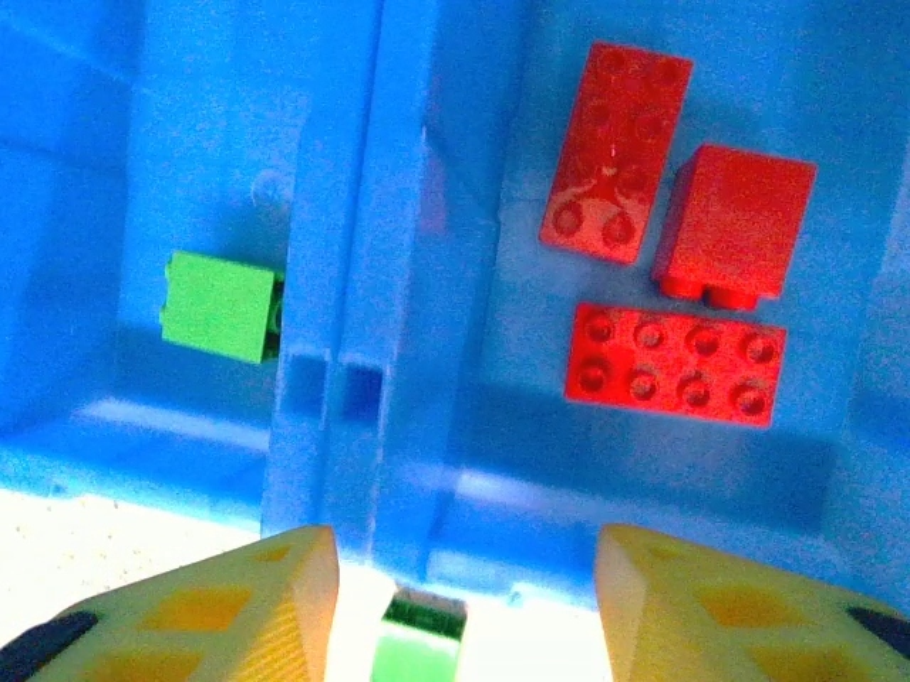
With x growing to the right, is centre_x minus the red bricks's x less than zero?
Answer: yes
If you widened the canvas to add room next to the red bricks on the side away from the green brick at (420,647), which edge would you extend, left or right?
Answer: right
